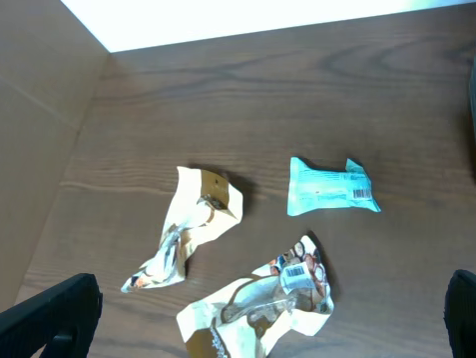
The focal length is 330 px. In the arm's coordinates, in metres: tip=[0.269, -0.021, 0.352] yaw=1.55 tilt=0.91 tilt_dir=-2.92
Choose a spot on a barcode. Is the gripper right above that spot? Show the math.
Barcode: pixel (362, 193)
Going straight down, the gripper lands at: (334, 317)
Gap right in the image ~ 0.052 m
Gap up in the image ~ 0.150 m
Image right, in the arm's axes = (cos(yaw), sin(yaw)) = (cos(1.55), sin(1.55)) = (0.021, 1.000)
Image up, in the arm's axes = (-sin(yaw), cos(yaw)) = (-1.000, 0.021)
Move = gap right * image right + gap up * image up = 0.052 * (0.021, 1.000) + 0.150 * (-1.000, 0.021) = (-0.149, 0.055) m
Goal = tip + move = (0.269, -0.021) + (-0.149, 0.055) = (0.120, 0.034) m
Distance to move = sqrt((-0.149)**2 + 0.055**2) = 0.159 m
Lined up (within 0.02 m)? 0.159 >= 0.02, so no
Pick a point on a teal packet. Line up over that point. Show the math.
Teal packet: pixel (322, 189)
Going straight down, the gripper lands at: (334, 317)
Gap right in the image ~ 0.001 m
Gap up in the image ~ 0.160 m
Image right, in the arm's axes = (cos(yaw), sin(yaw)) = (cos(1.55), sin(1.55)) = (0.021, 1.000)
Image up, in the arm's axes = (-sin(yaw), cos(yaw)) = (-1.000, 0.021)
Move = gap right * image right + gap up * image up = 0.001 * (0.021, 1.000) + 0.160 * (-1.000, 0.021) = (-0.160, 0.004) m
Goal = tip + move = (0.269, -0.021) + (-0.160, 0.004) = (0.109, -0.017) m
Distance to move = sqrt((-0.160)**2 + 0.004**2) = 0.160 m
Lined up to begin with (within 0.02 m)? 0.160 >= 0.02, so no
